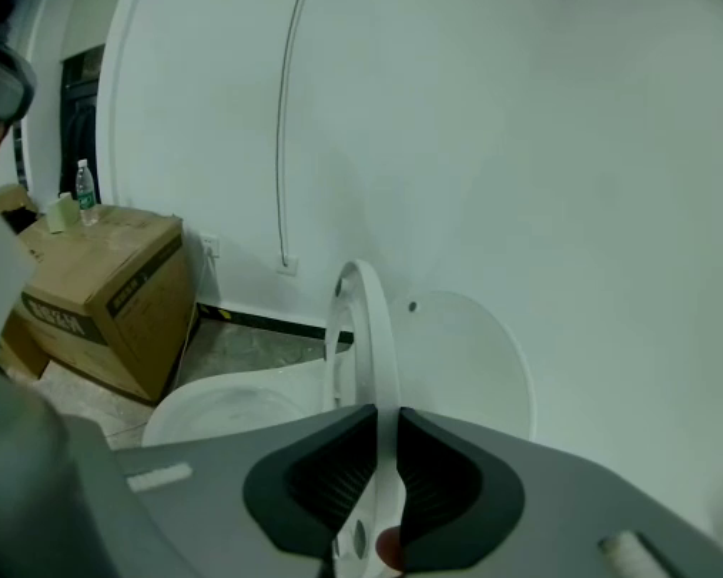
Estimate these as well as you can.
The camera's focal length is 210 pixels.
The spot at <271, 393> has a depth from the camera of 44.4 cm.
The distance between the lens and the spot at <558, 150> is 34.1 cm.
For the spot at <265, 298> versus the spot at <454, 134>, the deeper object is the spot at <265, 298>.
